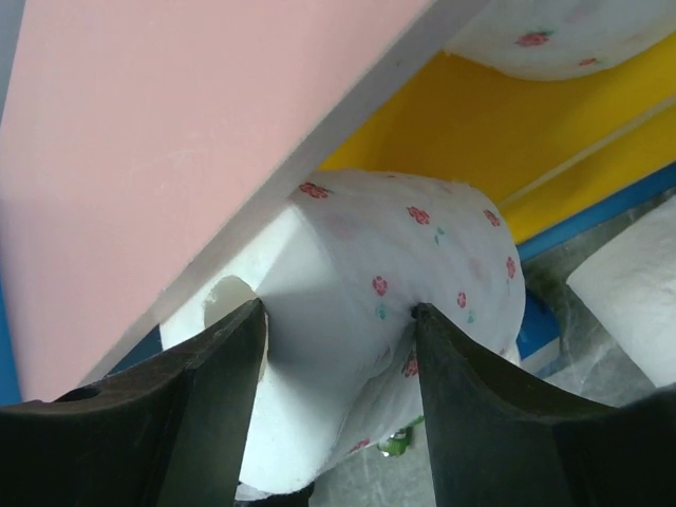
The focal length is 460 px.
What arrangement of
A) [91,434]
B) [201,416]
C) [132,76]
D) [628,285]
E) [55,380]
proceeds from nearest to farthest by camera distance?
1. [91,434]
2. [201,416]
3. [132,76]
4. [55,380]
5. [628,285]

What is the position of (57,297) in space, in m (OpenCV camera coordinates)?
(-0.152, 0.024, 0.253)

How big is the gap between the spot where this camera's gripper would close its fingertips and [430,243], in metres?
0.04

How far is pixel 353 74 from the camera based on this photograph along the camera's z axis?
87 millimetres

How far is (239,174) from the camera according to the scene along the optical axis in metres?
0.12

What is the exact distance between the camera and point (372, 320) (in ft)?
0.42

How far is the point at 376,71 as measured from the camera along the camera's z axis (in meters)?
0.09

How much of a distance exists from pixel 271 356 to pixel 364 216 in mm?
52

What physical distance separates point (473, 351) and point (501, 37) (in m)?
0.10

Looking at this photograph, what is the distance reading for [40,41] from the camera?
0.24 metres

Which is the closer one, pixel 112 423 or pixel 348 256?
pixel 112 423

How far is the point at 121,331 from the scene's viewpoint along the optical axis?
186 millimetres

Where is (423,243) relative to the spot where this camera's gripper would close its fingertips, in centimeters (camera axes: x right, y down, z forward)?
(2.8, -2.1, 0.3)

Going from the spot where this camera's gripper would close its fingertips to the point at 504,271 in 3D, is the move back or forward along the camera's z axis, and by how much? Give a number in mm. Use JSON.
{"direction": "forward", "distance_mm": 36}

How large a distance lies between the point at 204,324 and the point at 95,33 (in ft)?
0.40

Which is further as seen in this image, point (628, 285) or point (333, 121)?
point (628, 285)

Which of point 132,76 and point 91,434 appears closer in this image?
point 91,434

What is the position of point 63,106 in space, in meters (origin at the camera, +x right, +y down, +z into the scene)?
(-0.128, -0.069, 0.217)

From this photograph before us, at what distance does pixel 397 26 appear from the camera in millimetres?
80

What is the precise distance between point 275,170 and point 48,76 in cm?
19.4

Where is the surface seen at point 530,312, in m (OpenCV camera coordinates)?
(0.183, 0.056, 0.428)

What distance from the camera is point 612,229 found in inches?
16.28

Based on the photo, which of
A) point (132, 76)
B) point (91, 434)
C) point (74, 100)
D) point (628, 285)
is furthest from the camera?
point (628, 285)

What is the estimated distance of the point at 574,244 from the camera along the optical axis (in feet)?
1.44

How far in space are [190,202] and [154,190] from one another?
0.02m

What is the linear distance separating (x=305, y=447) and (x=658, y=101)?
0.557ft

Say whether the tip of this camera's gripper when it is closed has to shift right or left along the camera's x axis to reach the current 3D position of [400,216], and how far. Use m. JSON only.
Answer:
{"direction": "right", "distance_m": 0.021}
